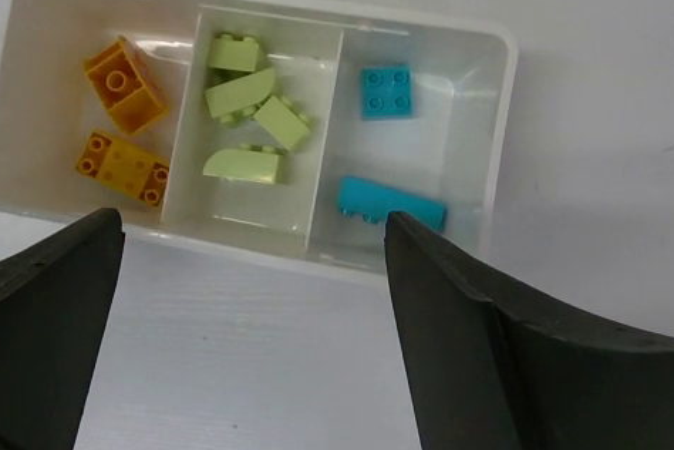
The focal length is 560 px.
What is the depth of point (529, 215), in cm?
35.8
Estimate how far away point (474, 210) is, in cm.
29.0
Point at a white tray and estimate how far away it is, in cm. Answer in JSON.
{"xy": [441, 154], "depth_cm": 36.6}
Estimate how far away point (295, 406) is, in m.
0.371
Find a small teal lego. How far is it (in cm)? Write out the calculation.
Pixel: (384, 84)
Edges: (386, 67), (386, 118)
Size in the image = 118 - 67 = 51 px
Physical size ≈ 3.3 cm
Distance from the camera = focal length · physical size / size in the image = 560 · 3.3 / 51 = 36.2 cm
